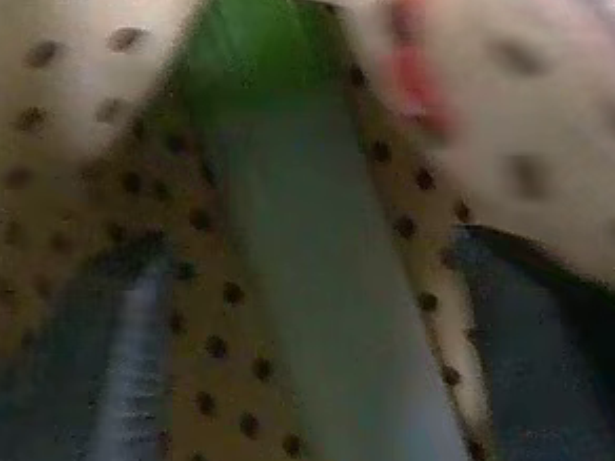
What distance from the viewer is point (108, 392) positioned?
0.066 metres

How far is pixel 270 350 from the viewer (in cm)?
12.2

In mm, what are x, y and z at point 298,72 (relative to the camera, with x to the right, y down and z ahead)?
(-1, -23, 119)

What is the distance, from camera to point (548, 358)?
0.071 m

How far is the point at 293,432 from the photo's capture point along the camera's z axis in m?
0.124

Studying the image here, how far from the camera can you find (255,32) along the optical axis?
114mm

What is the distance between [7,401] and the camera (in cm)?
6.6

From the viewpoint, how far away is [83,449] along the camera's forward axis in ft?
0.203

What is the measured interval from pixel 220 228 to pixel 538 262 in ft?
0.170

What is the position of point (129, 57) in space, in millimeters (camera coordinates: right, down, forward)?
(-21, -21, 98)

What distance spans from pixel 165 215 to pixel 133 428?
0.159 feet

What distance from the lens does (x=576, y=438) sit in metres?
0.066

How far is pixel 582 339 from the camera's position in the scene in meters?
0.068

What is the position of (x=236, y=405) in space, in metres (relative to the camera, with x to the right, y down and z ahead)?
(-0.010, 0.025, 0.122)

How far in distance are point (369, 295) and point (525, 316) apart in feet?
0.145

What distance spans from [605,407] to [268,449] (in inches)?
2.70
